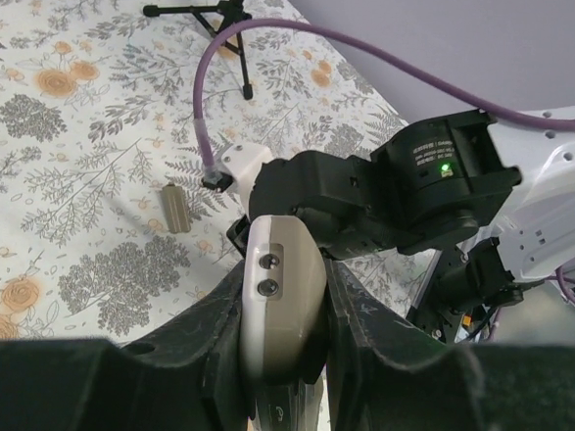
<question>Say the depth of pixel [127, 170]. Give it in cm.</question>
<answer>48.5 centimeters</answer>
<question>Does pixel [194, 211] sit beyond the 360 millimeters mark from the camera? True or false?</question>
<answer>True</answer>
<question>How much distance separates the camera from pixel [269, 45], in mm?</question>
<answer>727 millimeters</answer>
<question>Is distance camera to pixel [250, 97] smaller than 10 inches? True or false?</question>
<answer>False</answer>
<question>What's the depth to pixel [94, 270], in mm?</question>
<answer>417 millimeters</answer>
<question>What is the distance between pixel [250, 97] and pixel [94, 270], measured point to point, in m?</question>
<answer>0.344 meters</answer>
